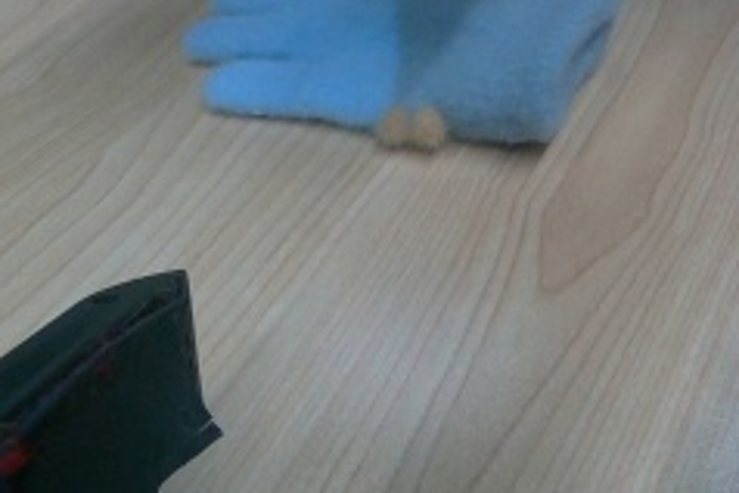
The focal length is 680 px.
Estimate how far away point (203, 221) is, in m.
0.169
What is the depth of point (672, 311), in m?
0.143
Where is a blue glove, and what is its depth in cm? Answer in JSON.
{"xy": [358, 32], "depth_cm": 19.4}
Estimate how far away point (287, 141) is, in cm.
18.5
